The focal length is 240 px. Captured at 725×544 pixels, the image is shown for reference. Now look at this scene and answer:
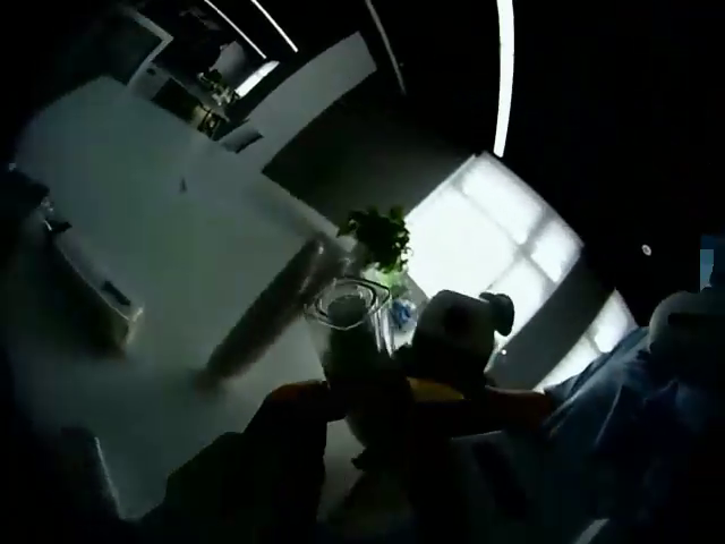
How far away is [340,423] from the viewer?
28.1 centimetres

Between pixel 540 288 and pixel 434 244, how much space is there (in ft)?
4.31

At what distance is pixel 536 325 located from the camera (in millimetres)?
2004

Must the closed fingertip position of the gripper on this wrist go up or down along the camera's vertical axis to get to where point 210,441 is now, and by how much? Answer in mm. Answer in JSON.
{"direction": "down", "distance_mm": 91}

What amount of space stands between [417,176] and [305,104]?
5.666ft

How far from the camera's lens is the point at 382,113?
3248 mm

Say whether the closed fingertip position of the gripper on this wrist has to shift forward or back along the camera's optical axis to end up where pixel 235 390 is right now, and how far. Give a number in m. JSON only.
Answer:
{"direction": "forward", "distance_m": 0.074}

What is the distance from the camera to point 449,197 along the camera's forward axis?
2.66 metres

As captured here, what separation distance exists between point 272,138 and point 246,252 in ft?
9.24

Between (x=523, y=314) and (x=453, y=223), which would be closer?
(x=523, y=314)

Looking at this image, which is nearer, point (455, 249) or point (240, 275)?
point (240, 275)

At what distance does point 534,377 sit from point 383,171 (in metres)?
3.10

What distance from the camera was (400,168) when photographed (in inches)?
116.56

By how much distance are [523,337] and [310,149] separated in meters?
3.92

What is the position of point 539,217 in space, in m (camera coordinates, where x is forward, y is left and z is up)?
(2.201, -1.996, 0.630)

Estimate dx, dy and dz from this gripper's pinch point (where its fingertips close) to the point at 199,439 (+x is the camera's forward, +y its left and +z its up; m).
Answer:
(0.000, 0.134, -0.087)

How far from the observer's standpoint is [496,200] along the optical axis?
8.007 ft

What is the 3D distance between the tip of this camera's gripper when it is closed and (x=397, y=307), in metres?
0.90

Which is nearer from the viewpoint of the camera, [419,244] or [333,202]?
[419,244]

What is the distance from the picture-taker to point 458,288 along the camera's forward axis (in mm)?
2408

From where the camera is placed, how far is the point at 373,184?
303.3cm

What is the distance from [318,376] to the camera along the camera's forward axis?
0.33m

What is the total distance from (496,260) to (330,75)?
117.94 inches

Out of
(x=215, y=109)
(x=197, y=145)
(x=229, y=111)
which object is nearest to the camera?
(x=197, y=145)

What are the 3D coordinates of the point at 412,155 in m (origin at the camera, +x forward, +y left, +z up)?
(2.939, -0.622, 1.559)

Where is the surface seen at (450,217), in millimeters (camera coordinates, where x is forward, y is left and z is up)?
(2611, -962, 630)

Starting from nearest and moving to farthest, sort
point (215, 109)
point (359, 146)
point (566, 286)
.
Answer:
point (215, 109) < point (566, 286) < point (359, 146)
